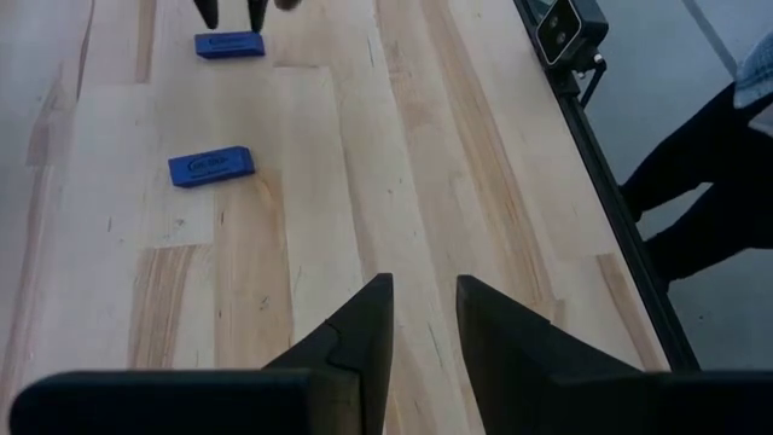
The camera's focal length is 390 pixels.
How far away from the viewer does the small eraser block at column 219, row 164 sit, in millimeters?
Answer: roughly 249 mm
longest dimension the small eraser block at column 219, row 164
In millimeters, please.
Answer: roughly 49 mm
